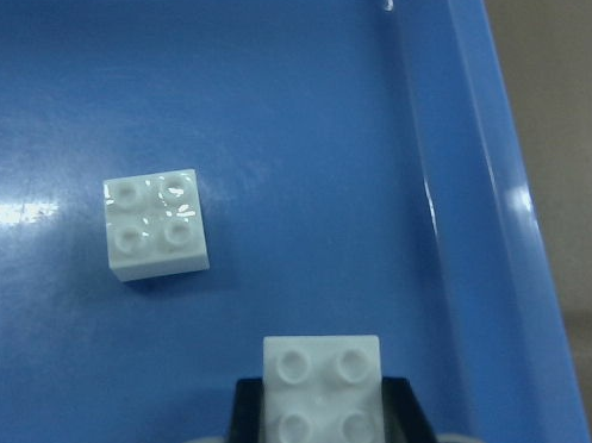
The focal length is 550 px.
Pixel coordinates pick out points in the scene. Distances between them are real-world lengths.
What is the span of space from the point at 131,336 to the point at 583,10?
24.7 centimetres

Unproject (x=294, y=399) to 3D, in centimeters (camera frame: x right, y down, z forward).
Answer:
(0.0, 4.7, 14.8)

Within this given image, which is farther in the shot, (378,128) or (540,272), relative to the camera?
(378,128)

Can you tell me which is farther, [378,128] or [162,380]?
[378,128]

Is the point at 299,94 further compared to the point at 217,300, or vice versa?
the point at 299,94

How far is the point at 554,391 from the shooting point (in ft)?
0.56

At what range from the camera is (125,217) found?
0.604ft

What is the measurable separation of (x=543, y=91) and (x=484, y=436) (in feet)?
0.48

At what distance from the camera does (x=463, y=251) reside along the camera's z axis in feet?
0.67

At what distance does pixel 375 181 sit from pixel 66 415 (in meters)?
0.14

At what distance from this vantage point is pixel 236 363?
190 millimetres

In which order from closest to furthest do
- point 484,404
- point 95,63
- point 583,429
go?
1. point 583,429
2. point 484,404
3. point 95,63

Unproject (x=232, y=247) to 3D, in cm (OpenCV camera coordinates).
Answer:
(-2.3, 0.9, 20.5)

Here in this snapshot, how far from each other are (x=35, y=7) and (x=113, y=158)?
8.1 centimetres

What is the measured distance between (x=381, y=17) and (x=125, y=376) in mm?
183

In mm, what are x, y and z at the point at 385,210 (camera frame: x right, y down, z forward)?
(35, -4, 216)

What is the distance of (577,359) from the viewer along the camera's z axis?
205 millimetres

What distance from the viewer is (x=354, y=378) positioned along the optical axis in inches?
5.89

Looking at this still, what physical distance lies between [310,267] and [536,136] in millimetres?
114

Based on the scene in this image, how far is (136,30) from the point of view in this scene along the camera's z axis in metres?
0.23

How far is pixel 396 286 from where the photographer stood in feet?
0.67

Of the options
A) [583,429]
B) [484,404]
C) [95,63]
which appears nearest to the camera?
[583,429]

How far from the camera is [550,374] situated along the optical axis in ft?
0.57
